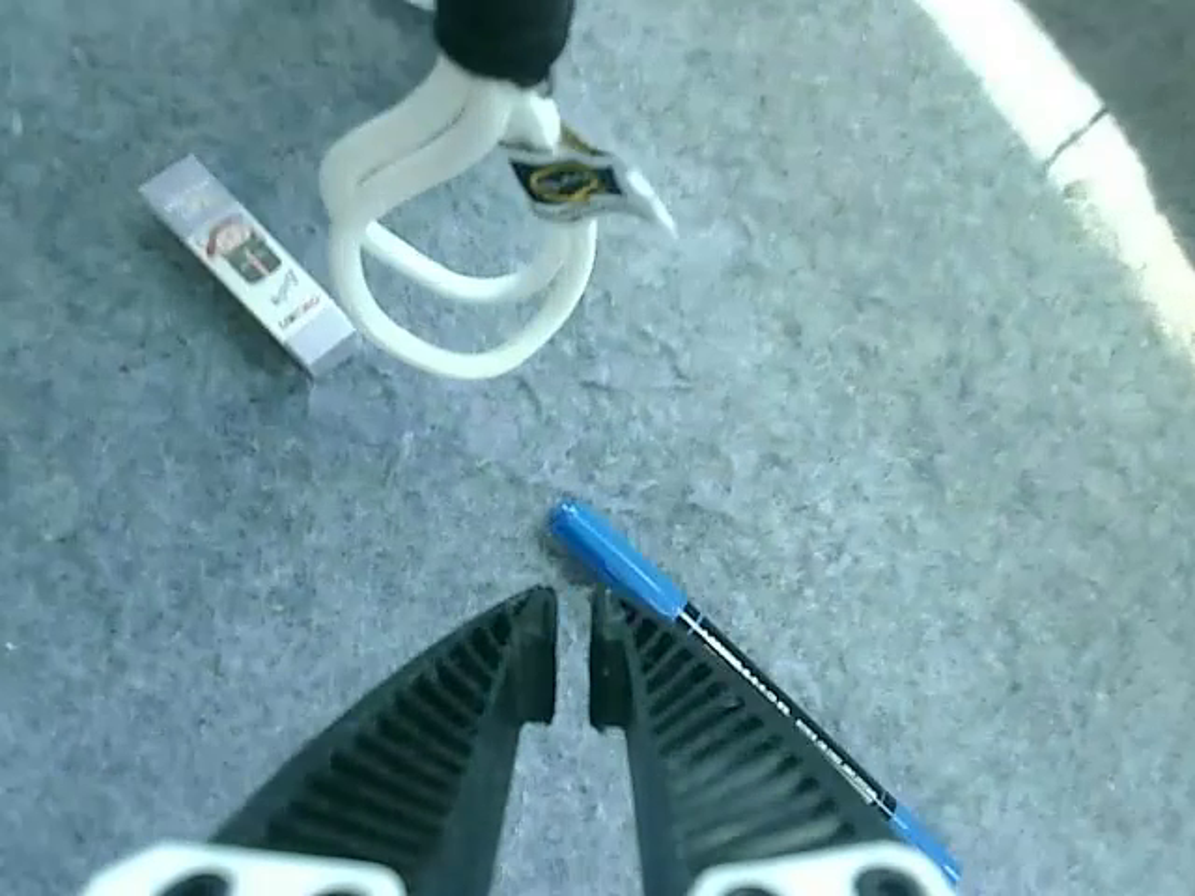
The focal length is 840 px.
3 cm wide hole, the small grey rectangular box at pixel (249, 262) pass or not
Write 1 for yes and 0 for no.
1
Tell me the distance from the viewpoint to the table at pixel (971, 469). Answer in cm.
24.8
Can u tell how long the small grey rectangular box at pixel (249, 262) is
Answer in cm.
6.1
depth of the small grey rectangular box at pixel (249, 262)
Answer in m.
0.202
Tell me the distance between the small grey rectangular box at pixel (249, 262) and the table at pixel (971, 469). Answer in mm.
204
